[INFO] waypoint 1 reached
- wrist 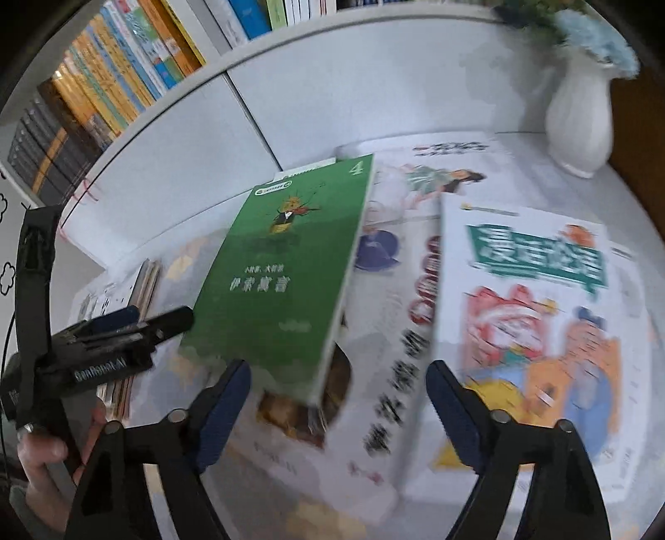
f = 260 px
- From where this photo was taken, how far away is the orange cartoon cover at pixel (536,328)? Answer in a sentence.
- Looking through the camera, the orange cartoon cover at pixel (536,328) is about 12.4 centimeters away.
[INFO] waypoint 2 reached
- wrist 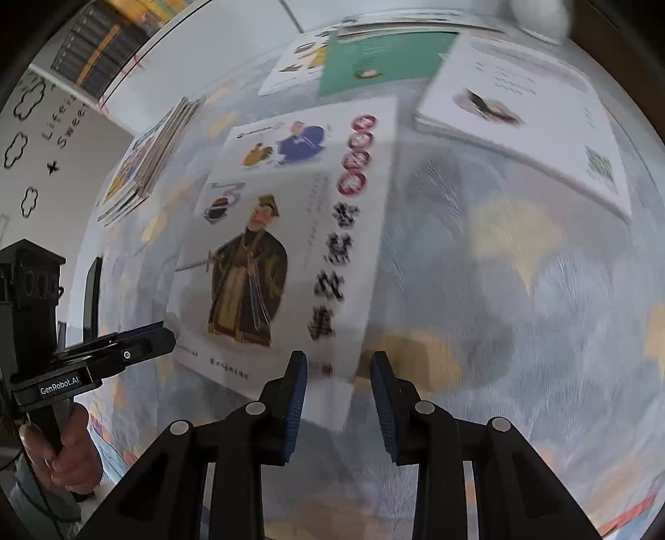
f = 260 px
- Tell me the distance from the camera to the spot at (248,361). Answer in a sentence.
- Measured from the camera, the spot at (248,361) is 14.0 centimeters away.
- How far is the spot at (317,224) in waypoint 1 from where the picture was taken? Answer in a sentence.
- The depth of the spot at (317,224) in waypoint 1 is 21.7 centimeters.
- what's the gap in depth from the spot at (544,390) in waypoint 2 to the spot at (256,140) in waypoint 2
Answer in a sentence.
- The spot at (256,140) in waypoint 2 is farther from the camera than the spot at (544,390) in waypoint 2 by 10.5 centimeters.
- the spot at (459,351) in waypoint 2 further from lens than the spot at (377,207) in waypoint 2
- No.
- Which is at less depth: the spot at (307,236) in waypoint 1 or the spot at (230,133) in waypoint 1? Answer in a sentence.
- In the depth comparison of the spot at (307,236) in waypoint 1 and the spot at (230,133) in waypoint 1, the closer one is the spot at (307,236) in waypoint 1.
